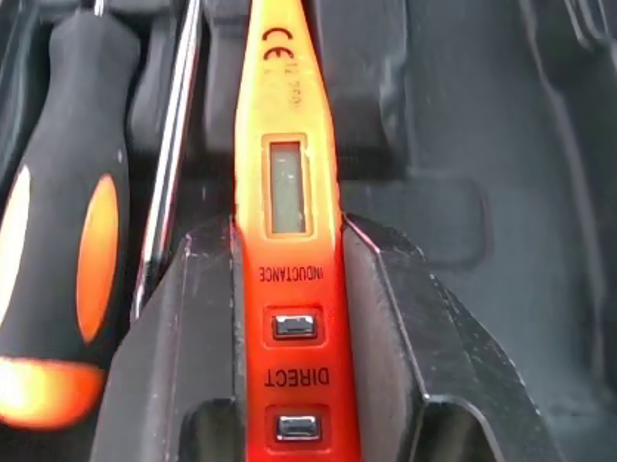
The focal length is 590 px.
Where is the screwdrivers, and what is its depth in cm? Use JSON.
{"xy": [56, 276], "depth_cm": 10.7}
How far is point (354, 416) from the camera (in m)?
0.080
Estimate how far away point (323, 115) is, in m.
0.098
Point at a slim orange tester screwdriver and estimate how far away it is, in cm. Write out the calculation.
Pixel: (287, 204)
Endpoints: (236, 190), (336, 186)
Apparent size = √((336 − 236)² + (190 − 186)²) = 100 px
Physical size ≈ 1.6 cm
Depth = focal length × physical size / apparent size = 590 × 1.6 / 100 = 9.4 cm
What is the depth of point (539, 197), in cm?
11.9
